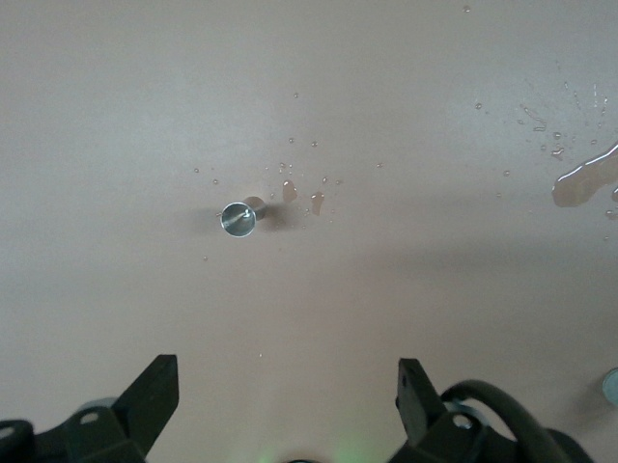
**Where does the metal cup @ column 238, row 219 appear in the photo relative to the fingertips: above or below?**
above

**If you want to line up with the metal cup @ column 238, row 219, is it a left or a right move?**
left

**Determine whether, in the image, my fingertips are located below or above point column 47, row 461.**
above

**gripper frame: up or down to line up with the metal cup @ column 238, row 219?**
up

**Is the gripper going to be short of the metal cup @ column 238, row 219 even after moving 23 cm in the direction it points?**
yes

